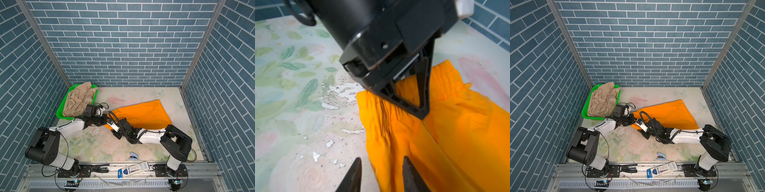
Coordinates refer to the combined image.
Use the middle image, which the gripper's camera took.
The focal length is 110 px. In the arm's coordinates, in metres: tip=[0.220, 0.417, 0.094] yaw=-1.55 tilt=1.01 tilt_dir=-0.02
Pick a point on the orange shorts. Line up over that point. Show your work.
Orange shorts: at (456, 133)
Spot straight below the gripper: (375, 163)
Error right in the image ≈ 0.121 m
Error up in the image ≈ 0.037 m
Image right, in the arm's axes = (cos(yaw), sin(yaw)) = (cos(-1.55), sin(-1.55)) = (0.021, -1.000)
Image up, in the arm's axes = (-sin(yaw), cos(yaw)) = (1.000, 0.021)
Move = error right × image right + error up × image up = 0.121 × (0.021, -1.000) + 0.037 × (1.000, 0.021) = (0.040, -0.120) m
Target = tip + move = (0.220, 0.417) + (0.040, -0.120) = (0.260, 0.297) m
Length of the move = √(0.040² + (-0.120)²) = 0.126 m
Already lined up (within 0.02 m)? 0.126 ≥ 0.02, so no
